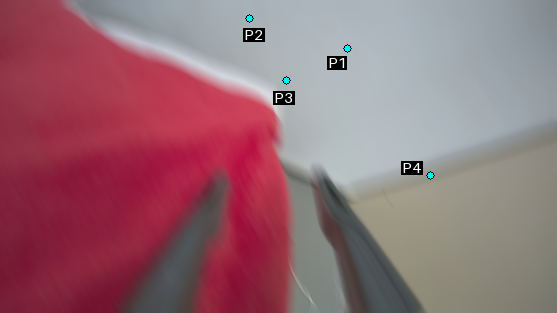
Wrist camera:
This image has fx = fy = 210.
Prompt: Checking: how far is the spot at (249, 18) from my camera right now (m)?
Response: Roughly 0.334 m.

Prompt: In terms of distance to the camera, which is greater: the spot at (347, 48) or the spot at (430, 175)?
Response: I think the spot at (430, 175).

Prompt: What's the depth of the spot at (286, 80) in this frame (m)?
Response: Around 0.436 m.

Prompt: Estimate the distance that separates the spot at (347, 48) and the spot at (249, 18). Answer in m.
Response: Roughly 0.179 m in a straight line.

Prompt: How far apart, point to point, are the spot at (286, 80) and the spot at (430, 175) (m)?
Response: 0.642 m or so.

